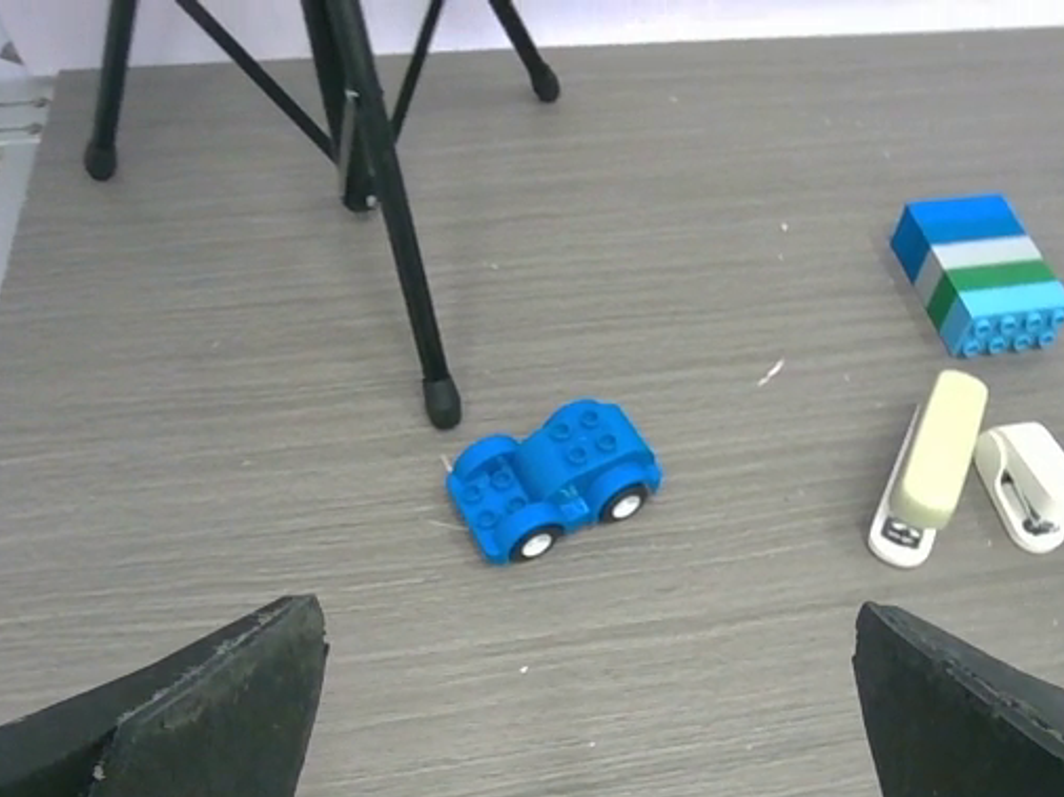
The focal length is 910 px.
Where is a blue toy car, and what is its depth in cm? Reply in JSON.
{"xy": [554, 476], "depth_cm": 41.8}
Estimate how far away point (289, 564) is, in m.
0.426
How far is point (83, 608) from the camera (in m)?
0.410
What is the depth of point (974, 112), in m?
0.643
